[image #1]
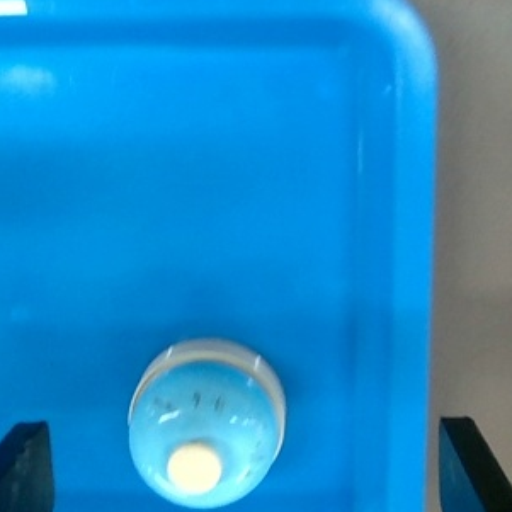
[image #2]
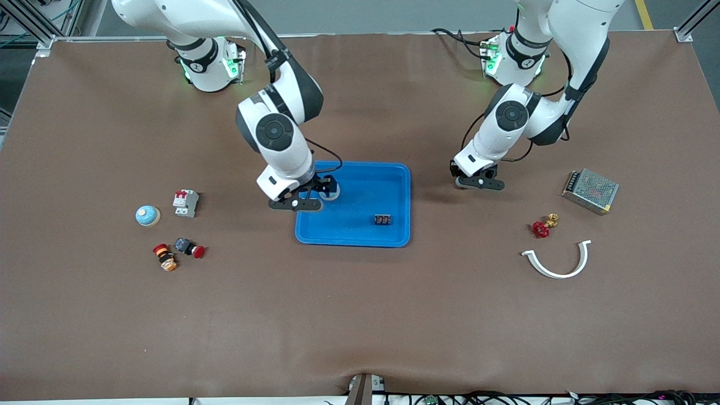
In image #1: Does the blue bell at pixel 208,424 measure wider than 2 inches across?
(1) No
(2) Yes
2
